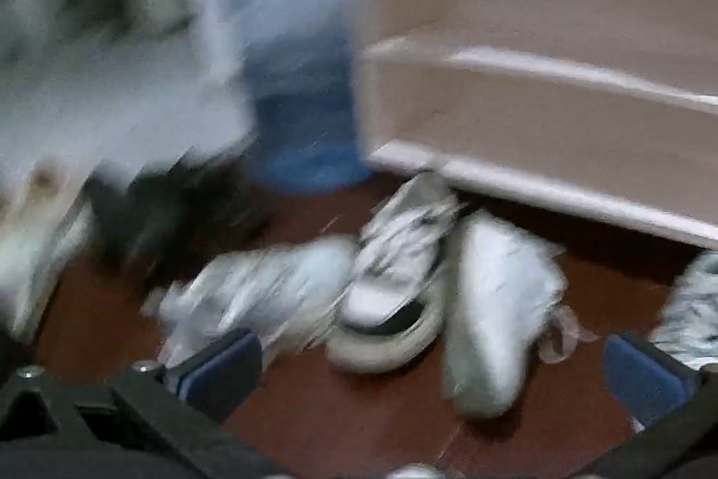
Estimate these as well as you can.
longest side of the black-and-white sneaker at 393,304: 0.22 m
